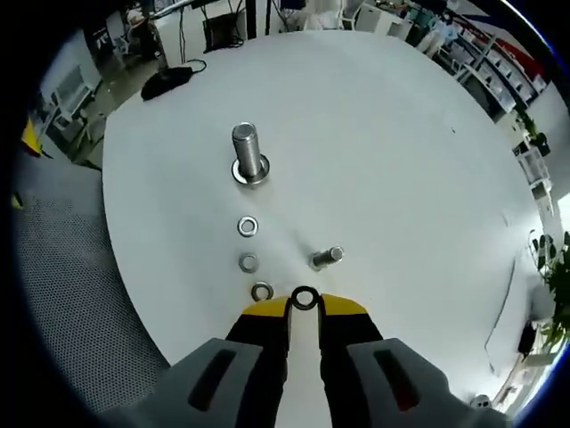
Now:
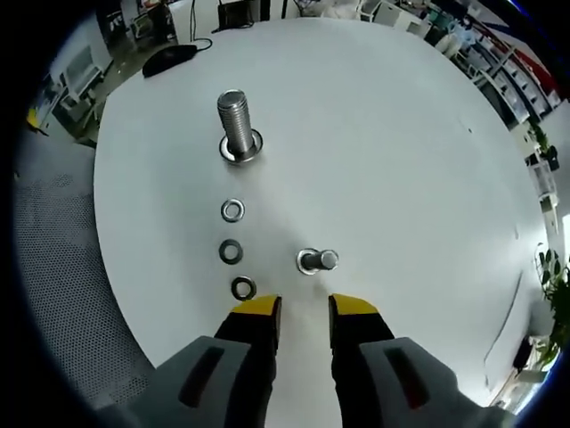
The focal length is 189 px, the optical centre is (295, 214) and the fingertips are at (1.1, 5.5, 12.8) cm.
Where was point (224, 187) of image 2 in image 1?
[238, 206]
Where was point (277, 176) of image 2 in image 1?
[284, 193]
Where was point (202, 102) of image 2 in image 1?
[206, 126]
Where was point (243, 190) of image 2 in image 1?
[256, 208]
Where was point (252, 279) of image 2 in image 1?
[269, 284]
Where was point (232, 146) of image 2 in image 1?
[243, 171]
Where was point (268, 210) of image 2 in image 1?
[279, 223]
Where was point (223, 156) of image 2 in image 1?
[235, 178]
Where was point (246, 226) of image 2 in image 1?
[260, 238]
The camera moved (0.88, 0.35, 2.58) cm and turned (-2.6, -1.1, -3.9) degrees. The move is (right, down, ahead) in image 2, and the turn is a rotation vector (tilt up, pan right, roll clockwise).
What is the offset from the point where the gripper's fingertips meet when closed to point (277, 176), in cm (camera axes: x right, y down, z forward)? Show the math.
In image 1: (284, 193)
Lens distortion: too large to triangulate
Depth: about 15.4 cm
Right of the camera = (x - centre x) * depth / focal length = (277 - 295) * 15.4 / 189 = -1.5 cm
Down from the camera = (y - centre y) * depth / focal length = (176 - 214) * 15.4 / 189 = -3.1 cm
Offset = (right, down, depth) - fingertips = (-1.5, -3.1, 15.4) - (1.1, 5.5, 12.8) = (-2.6, -8.6, 2.6) cm
Would the fingertips close on that exact spot? no
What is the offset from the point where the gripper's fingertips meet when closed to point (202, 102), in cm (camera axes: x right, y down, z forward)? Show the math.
In image 1: (206, 126)
Lens distortion: too large to triangulate
Depth: about 17.3 cm
Right of the camera: about -11.0 cm
Down from the camera: about -13.1 cm
Offset = (right, down, depth) - fingertips = (-11.0, -13.1, 17.3) - (1.1, 5.5, 12.8) = (-12.1, -18.6, 4.5) cm
Would the fingertips close on that exact spot? no
